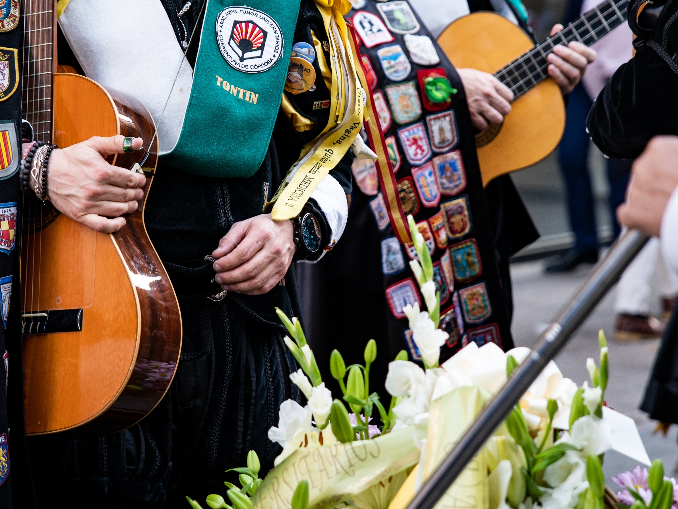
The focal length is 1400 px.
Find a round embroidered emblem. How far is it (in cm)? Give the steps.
Location: (248, 38)
Endpoints: (220, 12), (274, 64)
Apparent span = sqrt((274 - 220)^2 + (64 - 12)^2) = 75 px
True span ≈ 10.5 cm
Distance from the camera = focal length * true span / apparent span = 1400 * 10.5 / 75 = 196.0 cm
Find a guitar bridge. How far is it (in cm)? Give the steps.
Location: (51, 321)
Endpoints: (21, 324), (81, 319)
Apparent span = sqrt((81 - 21)^2 + (324 - 319)^2) = 60 px
True span ≈ 8.0 cm
Distance from the camera = focal length * true span / apparent span = 1400 * 8.0 / 60 = 186.7 cm
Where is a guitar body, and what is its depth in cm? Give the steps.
Location: (95, 291)
Endpoints: (92, 431), (98, 85)
Apparent span = sqrt((98 - 92)^2 + (431 - 85)^2) = 346 px
True span ≈ 45.3 cm
Distance from the camera = focal length * true span / apparent span = 1400 * 45.3 / 346 = 183.3 cm
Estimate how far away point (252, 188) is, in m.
2.000
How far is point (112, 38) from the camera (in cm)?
189.8
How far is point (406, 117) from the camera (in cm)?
274.9
